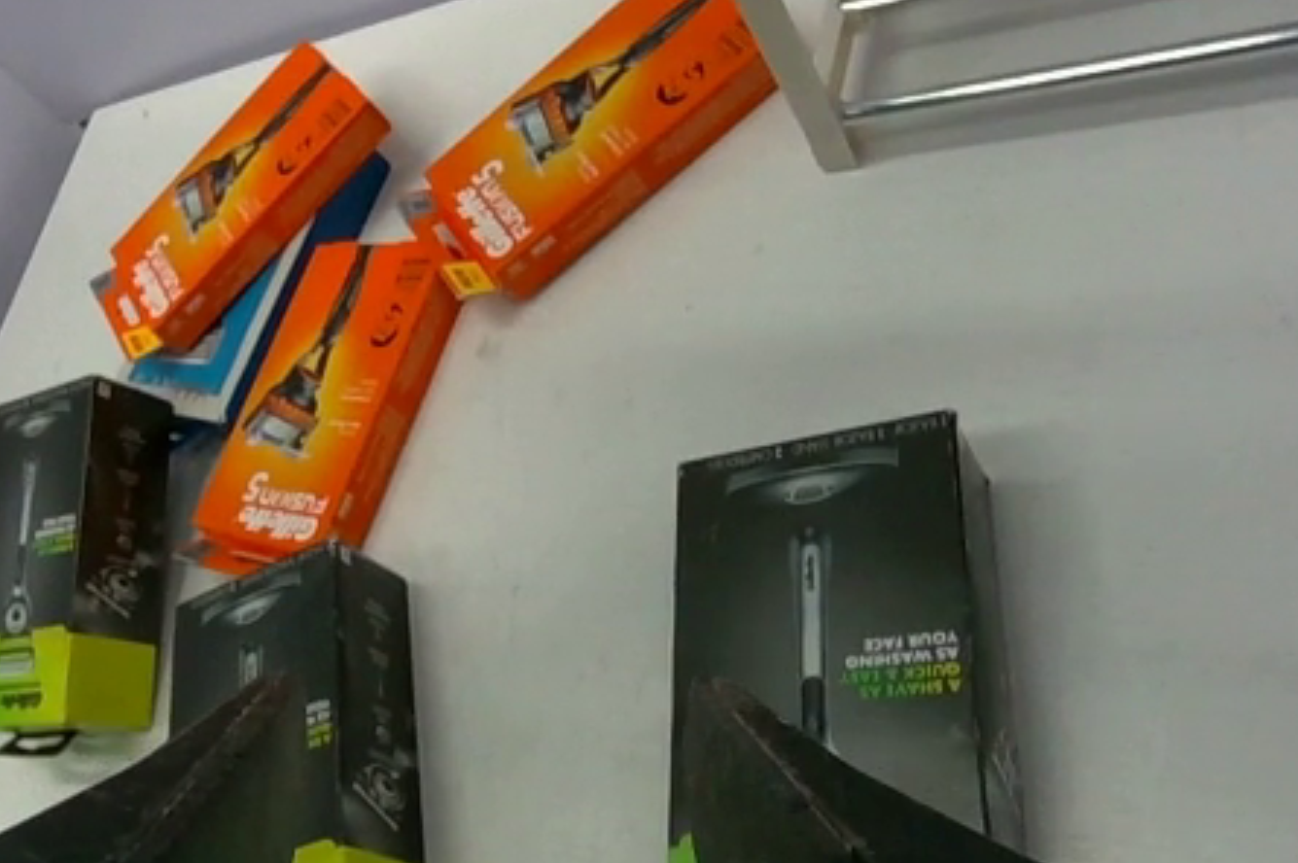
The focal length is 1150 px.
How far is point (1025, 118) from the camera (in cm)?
45.4
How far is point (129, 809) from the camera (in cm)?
9.6
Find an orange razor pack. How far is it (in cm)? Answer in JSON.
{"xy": [640, 94], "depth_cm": 54.5}
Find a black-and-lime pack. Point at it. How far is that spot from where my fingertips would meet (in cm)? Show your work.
Where the fingertips would meet: pixel (473, 680), depth ≈ 14.9 cm
Black-and-lime pack: pixel (65, 599), depth ≈ 57.3 cm
Forward = object depth - fingertip depth = 57.3 - 14.9 = 42.4 cm
Right of the fingertips ≈ -21.2 cm
Down from the fingertips ≈ 1.3 cm
Distance = √(forward² + right² + down²) = √(42.4² + (-21.2)² + 1.3²) = 47.4 cm
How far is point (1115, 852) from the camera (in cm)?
33.9
